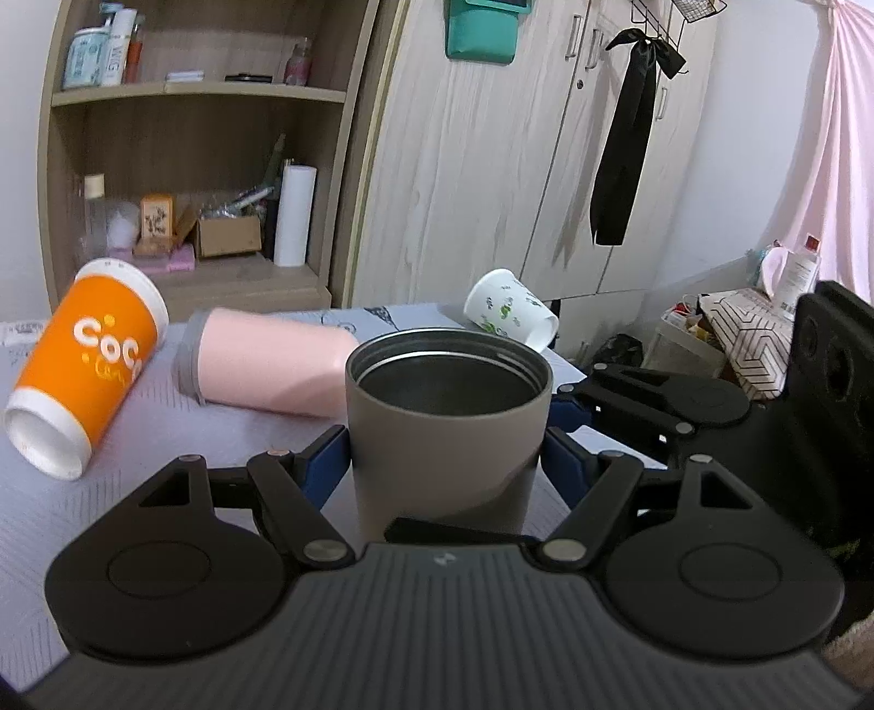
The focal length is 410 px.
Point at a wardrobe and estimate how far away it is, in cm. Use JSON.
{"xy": [478, 166], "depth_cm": 66.1}
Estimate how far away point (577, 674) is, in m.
0.034
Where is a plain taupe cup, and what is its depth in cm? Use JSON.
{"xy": [420, 469], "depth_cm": 11.5}
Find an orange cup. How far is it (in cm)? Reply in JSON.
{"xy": [107, 326], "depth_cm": 18.5}
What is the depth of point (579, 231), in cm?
91.1
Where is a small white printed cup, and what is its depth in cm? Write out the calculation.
Location: (498, 304)
Opposite edges: (477, 283), (544, 348)
Span in the image = sqrt((544 - 477)**2 + (348 - 283)**2) = 93 px
Physical span ~ 9.8 cm
Distance = focal length * physical span / span in the image = 410 * 9.8 / 93 = 43.2 cm
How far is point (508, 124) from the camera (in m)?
0.647
